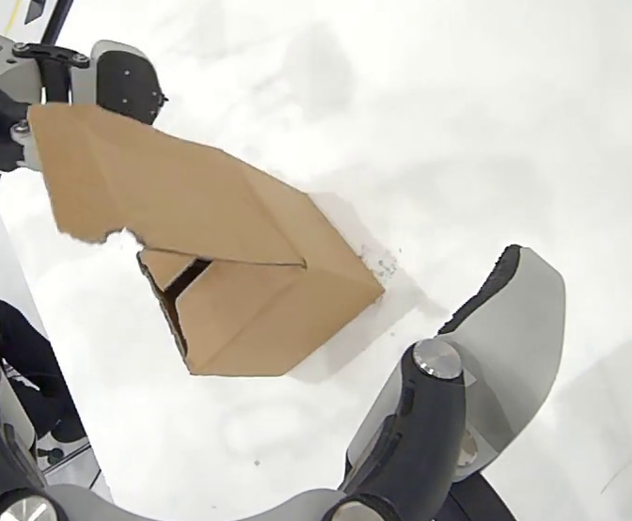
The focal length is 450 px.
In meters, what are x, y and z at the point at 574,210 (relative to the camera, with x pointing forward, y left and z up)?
(0.208, -0.107, 0.022)

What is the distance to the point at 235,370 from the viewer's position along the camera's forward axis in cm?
22.6

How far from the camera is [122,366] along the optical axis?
0.37m

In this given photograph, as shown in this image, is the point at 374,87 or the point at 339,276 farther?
the point at 374,87

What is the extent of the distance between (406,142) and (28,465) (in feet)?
0.76

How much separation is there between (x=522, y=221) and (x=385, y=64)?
12.0cm

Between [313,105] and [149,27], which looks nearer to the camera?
[313,105]

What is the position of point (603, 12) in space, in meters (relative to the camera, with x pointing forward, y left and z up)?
(0.207, -0.126, 0.109)

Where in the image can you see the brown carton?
(201, 196)

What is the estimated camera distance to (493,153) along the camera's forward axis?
0.752 feet

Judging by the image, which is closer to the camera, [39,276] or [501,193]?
[501,193]

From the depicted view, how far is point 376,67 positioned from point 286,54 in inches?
3.10

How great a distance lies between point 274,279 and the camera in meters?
0.19

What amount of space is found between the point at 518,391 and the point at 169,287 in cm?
16.4

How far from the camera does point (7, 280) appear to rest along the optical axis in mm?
1970

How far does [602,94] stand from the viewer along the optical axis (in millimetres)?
206

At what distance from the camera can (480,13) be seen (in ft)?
0.78

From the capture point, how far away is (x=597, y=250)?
202 millimetres
